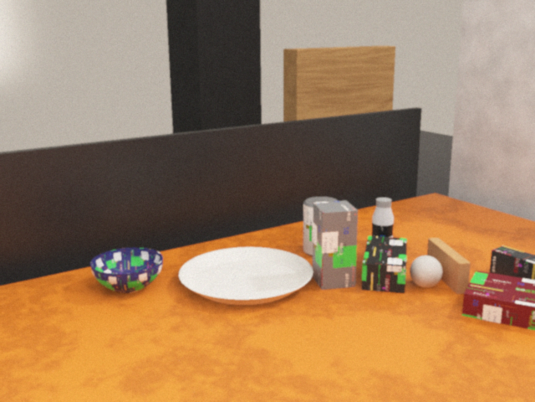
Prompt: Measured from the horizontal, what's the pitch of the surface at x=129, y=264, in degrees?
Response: approximately 53°

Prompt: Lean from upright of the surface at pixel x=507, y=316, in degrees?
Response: approximately 0°

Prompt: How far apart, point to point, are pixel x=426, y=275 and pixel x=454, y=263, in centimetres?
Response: approximately 5.3 centimeters

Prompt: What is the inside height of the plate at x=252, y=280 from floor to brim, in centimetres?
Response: approximately 1.9 centimeters

